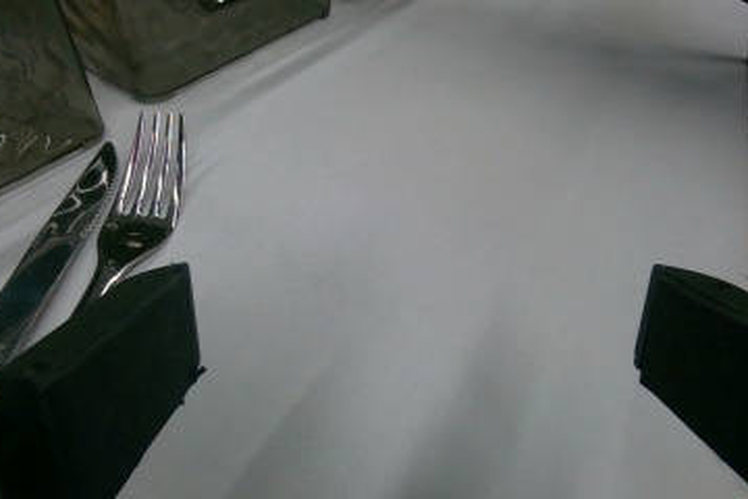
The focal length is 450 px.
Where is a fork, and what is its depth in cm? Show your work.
Location: (144, 196)
Endpoints: (112, 207), (173, 228)
Size in the image = √((173 - 112)² + (228 - 207)²) = 65 px
Actual size ≈ 2.5 cm
Depth = focal length × actual size / size in the image = 450 × 2.5 / 65 = 17.3 cm
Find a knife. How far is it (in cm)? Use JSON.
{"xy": [38, 271], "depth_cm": 14.2}
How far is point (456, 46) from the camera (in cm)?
29.2
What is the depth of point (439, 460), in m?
0.126
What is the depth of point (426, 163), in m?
0.210
